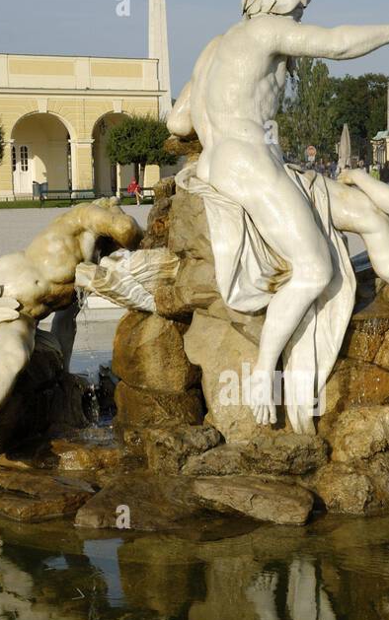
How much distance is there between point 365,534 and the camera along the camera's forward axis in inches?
248

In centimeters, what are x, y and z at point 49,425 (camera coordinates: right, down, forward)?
(-97, 78, 862)

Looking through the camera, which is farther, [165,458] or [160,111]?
[160,111]

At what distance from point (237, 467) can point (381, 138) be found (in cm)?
5161

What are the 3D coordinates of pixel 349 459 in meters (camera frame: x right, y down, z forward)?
(0.86, 0.83, 7.07)

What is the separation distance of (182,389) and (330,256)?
131 cm

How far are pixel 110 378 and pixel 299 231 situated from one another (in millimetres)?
2761

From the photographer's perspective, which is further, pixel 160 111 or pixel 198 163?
pixel 160 111

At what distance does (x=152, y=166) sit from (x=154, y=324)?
44823 millimetres

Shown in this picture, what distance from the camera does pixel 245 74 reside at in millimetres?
7356

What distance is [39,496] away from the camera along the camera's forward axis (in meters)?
6.96

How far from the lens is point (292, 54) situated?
7.39 metres

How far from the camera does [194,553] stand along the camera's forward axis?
6.04 meters

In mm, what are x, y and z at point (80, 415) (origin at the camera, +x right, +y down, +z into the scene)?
(-790, 732, 8895)

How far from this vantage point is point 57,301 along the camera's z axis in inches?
322

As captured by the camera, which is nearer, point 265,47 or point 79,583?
point 79,583

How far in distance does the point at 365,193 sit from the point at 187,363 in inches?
58.9

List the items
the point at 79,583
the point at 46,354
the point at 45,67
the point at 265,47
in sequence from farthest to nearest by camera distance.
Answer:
the point at 45,67
the point at 46,354
the point at 265,47
the point at 79,583

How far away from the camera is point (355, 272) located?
7921 mm

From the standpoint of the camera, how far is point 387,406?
23.6 ft

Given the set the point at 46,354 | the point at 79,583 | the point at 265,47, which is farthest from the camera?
the point at 46,354

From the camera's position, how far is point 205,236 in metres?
7.44

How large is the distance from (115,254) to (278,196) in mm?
1232
